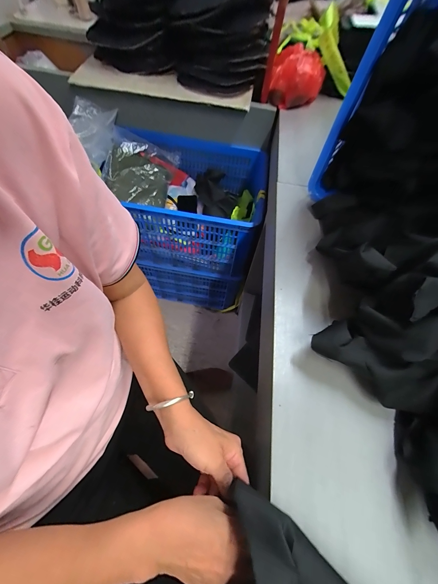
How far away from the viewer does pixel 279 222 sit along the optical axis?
1.854 ft

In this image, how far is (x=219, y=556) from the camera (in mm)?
239

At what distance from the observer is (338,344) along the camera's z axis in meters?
0.363

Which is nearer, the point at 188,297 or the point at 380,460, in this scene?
the point at 380,460

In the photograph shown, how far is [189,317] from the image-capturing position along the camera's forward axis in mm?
1236

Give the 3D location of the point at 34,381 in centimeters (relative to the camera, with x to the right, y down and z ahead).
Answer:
(-16.5, 8.1, 22.3)

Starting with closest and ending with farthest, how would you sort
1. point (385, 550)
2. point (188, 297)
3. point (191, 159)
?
point (385, 550) < point (191, 159) < point (188, 297)

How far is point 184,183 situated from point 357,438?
980mm

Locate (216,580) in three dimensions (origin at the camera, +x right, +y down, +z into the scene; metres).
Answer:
(-0.002, 0.277, 0.239)

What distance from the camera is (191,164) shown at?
1004 mm

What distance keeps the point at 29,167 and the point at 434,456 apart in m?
0.537

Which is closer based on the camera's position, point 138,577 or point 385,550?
point 138,577

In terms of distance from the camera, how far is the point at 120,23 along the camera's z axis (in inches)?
28.42

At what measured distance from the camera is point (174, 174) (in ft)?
3.307

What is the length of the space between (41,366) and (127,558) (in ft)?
0.633

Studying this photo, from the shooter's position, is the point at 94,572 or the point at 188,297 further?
the point at 188,297

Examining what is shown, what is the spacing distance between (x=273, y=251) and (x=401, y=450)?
394 millimetres

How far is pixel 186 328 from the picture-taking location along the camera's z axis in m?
1.200

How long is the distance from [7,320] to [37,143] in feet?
0.436

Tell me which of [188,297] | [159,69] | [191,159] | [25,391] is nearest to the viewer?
[25,391]

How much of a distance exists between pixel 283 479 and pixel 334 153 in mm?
633

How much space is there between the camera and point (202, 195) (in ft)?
3.240

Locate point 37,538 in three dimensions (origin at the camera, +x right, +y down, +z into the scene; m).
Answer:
(-0.187, 0.254, 0.257)
